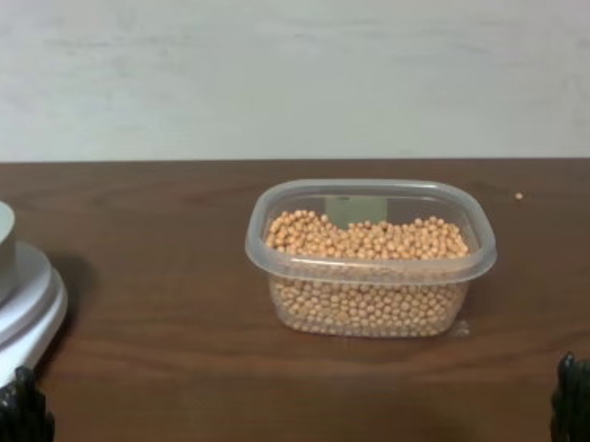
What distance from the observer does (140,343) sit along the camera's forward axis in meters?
0.35

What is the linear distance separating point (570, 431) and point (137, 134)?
1.954 ft

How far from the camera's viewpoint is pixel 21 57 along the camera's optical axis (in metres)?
0.57

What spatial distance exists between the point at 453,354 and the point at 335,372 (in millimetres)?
80

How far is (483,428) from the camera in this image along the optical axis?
286 millimetres

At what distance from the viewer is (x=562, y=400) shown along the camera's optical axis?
8.6cm

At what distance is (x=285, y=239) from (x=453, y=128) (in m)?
0.34

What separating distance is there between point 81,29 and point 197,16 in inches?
5.05

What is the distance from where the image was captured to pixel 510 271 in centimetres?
41.9

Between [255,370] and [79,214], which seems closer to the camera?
[255,370]

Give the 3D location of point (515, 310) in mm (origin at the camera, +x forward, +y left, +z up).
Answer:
(375, -162, -66)

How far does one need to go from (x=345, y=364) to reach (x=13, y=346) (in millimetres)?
212

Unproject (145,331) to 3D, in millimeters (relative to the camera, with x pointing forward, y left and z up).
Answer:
(364, 108, -79)

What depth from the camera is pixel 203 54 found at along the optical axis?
568 millimetres

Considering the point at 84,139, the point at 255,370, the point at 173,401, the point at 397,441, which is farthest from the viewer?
the point at 84,139

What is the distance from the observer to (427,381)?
0.32 meters

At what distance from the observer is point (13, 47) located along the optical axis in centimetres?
56.5

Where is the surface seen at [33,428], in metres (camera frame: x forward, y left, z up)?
(0.090, 0.047, -0.038)

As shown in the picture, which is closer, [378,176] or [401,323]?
[401,323]

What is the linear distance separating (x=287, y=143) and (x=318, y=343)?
322 mm

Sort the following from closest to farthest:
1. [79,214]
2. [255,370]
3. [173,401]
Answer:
[173,401]
[255,370]
[79,214]

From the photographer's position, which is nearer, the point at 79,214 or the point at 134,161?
the point at 79,214

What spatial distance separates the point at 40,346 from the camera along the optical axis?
32.6cm
